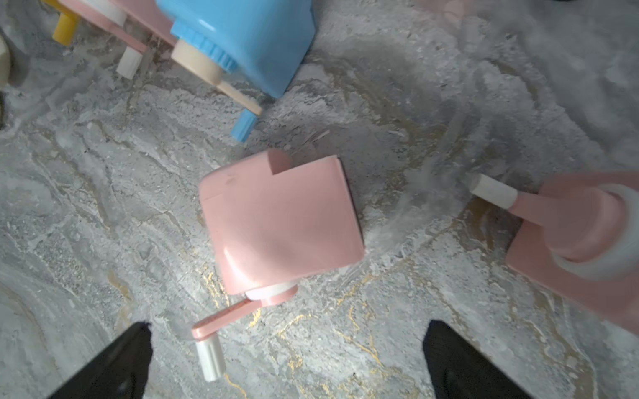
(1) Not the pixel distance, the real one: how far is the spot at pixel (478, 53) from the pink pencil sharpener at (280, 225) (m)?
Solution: 0.154 metres.
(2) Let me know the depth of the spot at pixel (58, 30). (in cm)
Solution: 18.3 centimetres.
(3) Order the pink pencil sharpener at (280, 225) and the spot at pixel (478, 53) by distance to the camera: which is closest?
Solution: The pink pencil sharpener at (280, 225).
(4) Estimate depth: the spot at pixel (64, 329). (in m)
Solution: 0.220 metres.
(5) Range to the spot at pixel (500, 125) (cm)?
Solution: 17.6 centimetres.
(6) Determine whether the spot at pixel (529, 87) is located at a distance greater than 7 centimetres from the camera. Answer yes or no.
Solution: Yes.
